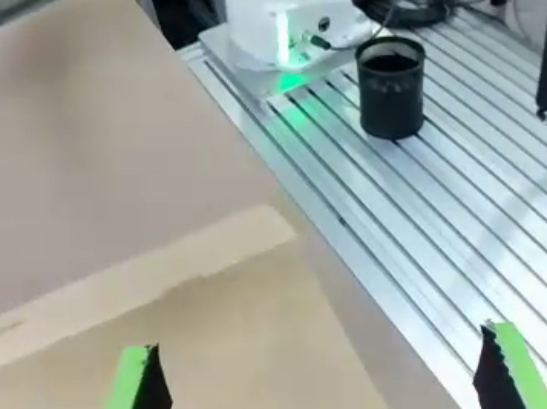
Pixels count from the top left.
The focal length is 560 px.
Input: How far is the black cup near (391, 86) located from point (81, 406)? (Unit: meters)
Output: Approx. 0.464 m.
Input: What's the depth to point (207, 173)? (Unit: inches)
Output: Approx. 18.2 in.
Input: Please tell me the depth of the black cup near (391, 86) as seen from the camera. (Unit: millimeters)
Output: Approx. 611 mm.
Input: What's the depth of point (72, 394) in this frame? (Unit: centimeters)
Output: Approx. 33.7 cm.
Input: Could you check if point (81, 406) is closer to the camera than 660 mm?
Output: Yes.
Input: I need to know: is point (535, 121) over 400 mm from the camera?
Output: Yes.
